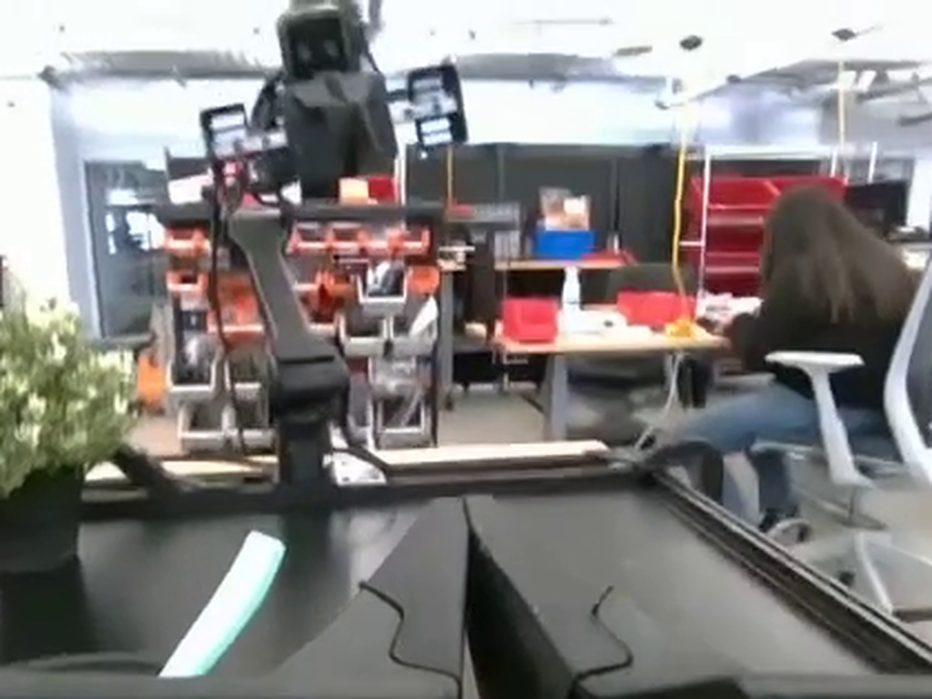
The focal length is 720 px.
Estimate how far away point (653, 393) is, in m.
3.157
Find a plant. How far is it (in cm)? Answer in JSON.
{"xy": [18, 398], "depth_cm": 49.7}
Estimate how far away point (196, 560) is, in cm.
58.6
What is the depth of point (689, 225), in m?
3.660
